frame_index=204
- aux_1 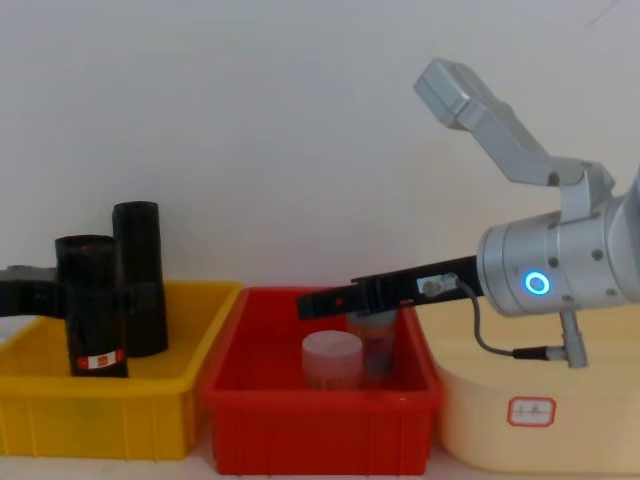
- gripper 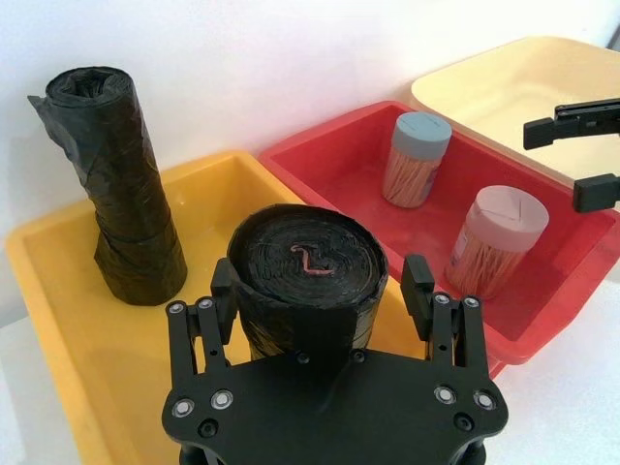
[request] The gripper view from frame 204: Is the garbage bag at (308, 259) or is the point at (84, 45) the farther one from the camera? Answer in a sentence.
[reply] The point at (84, 45) sits farther back.
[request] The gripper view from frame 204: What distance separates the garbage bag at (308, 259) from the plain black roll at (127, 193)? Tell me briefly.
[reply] Roughly 145 millimetres in a straight line.
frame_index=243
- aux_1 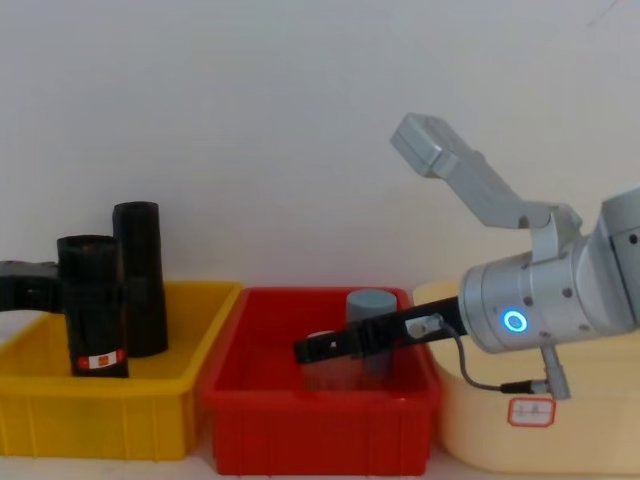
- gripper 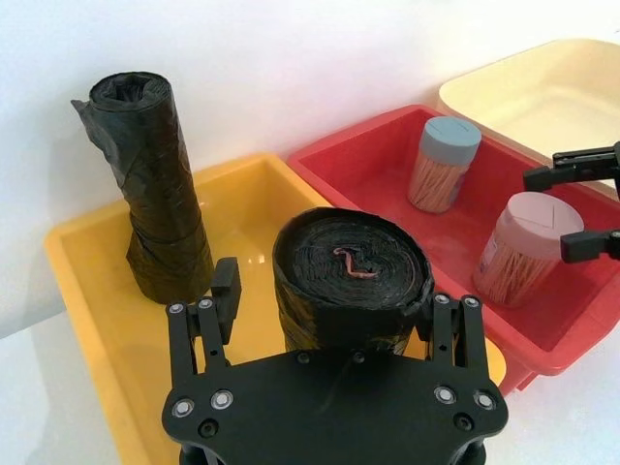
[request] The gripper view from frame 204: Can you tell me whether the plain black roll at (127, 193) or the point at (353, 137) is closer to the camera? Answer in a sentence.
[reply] That would be the plain black roll at (127, 193).
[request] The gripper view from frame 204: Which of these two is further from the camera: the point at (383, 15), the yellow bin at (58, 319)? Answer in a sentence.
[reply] The point at (383, 15) is the more distant one.
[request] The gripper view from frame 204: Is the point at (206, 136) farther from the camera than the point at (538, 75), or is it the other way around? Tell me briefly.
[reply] The point at (538, 75), I'd say.
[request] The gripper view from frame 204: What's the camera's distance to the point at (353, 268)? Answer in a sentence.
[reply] Its depth is about 137 millimetres.
